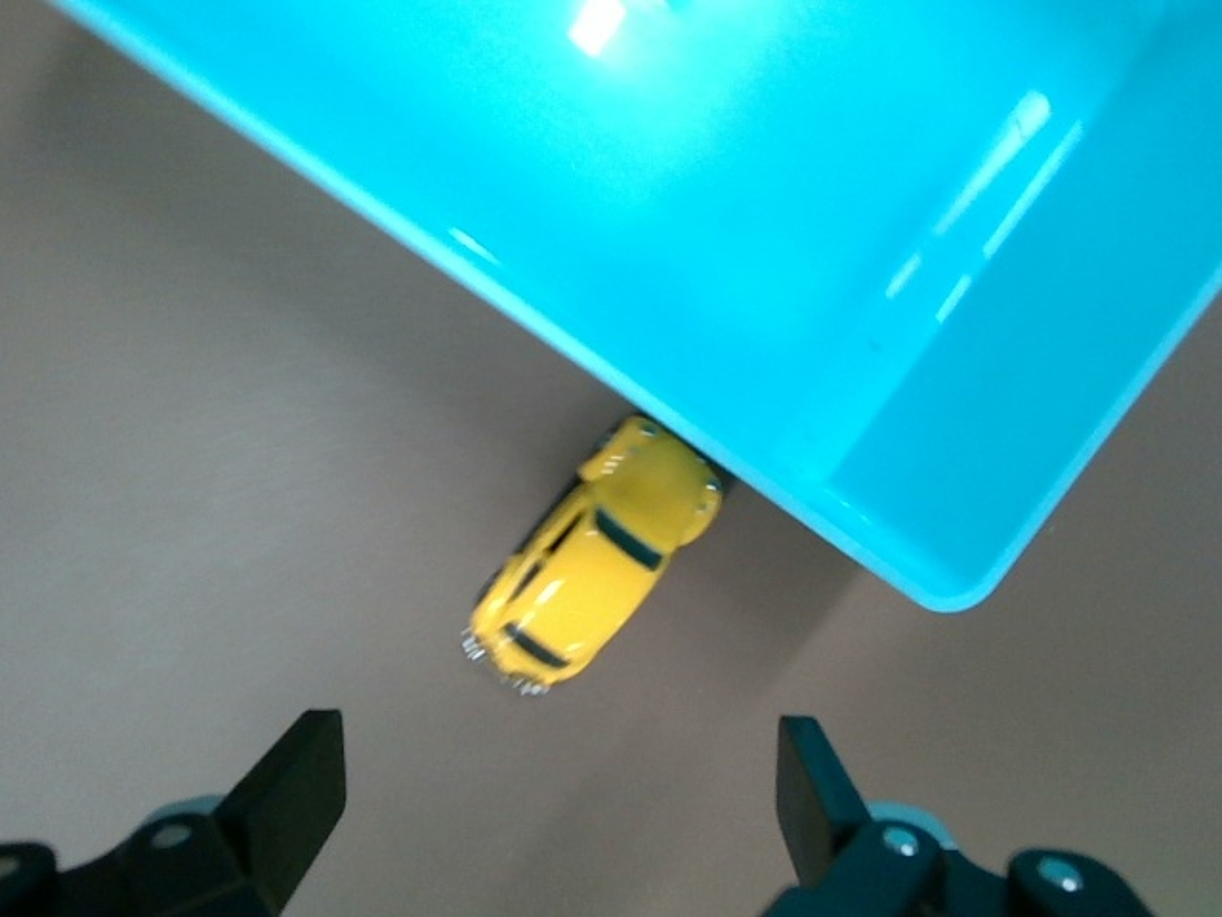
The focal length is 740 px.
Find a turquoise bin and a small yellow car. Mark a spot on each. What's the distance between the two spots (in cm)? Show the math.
Turquoise bin: at (888, 249), depth ≈ 28.2 cm
Small yellow car: at (642, 497), depth ≈ 26.8 cm
Gap across the image ≈ 13.4 cm
Depth gap = 28.2 − 26.8 = 1.4 cm
Distance = √(gap across the image² + depth gap²) = √(13.4² + 1.4²) = 13.5 cm
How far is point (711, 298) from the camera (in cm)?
27.9
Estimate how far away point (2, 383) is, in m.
0.259
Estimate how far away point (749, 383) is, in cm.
28.6
